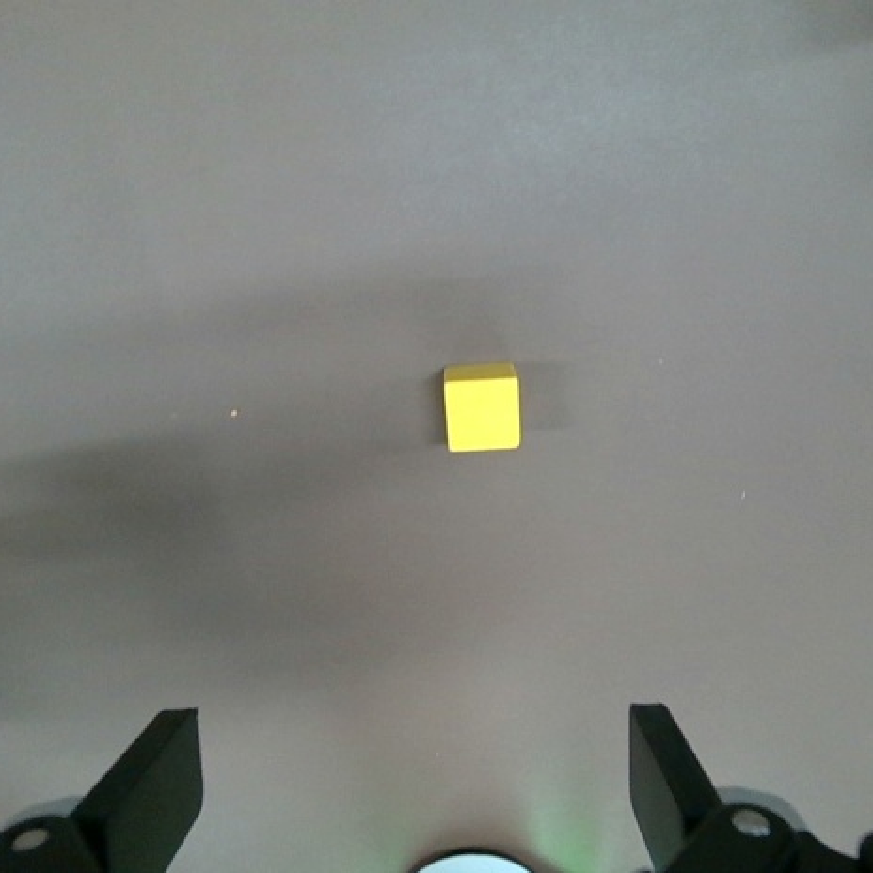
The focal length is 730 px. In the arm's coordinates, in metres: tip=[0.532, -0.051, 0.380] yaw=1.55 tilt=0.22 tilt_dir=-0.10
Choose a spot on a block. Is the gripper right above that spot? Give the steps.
Block: pixel (478, 405)
Spot straight below the gripper: (450, 372)
Gap right in the image ~ 0.018 m
Gap up in the image ~ -0.019 m
Image right, in the arm's axes = (cos(yaw), sin(yaw)) = (cos(1.55), sin(1.55)) = (0.021, 1.000)
Image up, in the arm's axes = (-sin(yaw), cos(yaw)) = (-1.000, 0.021)
Move = gap right * image right + gap up * image up = 0.018 * (0.021, 1.000) + (-0.019) * (-1.000, 0.021) = (0.019, 0.018) m
Target = tip + move = (0.532, -0.051) + (0.019, 0.018) = (0.551, -0.033) m
Distance to move = sqrt(0.019**2 + 0.018**2) = 0.026 m
Lined up (within 0.02 m)? 0.026 >= 0.02, so no
